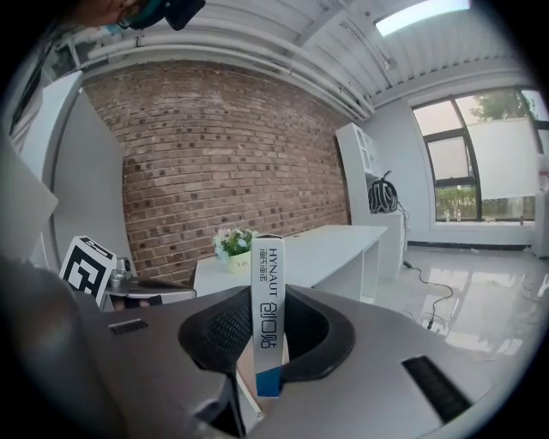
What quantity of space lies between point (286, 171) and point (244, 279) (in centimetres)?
94.5

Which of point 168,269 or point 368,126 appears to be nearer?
point 168,269

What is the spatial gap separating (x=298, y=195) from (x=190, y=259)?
101.2 centimetres

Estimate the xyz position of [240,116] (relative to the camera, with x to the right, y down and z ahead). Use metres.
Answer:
(-0.273, -0.851, 0.881)

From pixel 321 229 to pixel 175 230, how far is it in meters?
1.146

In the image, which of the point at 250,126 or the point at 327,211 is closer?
the point at 250,126

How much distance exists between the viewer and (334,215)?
146.2 cm

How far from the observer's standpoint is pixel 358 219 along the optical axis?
150.3 centimetres

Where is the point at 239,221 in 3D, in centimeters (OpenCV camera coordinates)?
(-24.2, 1.4, 89.8)

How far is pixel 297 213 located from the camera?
3.828 feet

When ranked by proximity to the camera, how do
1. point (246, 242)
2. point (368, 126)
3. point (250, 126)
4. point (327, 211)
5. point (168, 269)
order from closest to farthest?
point (246, 242), point (168, 269), point (250, 126), point (327, 211), point (368, 126)

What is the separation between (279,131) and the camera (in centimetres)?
107.3

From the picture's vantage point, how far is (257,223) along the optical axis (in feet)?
3.182

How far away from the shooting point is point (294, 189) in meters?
1.156

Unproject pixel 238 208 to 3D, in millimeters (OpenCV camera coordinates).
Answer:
(-253, -77, 893)

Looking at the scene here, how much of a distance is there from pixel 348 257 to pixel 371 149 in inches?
80.55

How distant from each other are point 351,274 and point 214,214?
3.296 feet

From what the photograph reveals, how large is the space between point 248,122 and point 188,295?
1198 millimetres

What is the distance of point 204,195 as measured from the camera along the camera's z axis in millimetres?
775

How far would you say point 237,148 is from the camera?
88.0cm

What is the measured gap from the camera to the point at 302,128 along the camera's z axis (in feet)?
4.038

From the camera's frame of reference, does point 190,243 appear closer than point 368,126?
Yes

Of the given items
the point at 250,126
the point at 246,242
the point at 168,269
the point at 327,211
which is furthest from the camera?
the point at 327,211
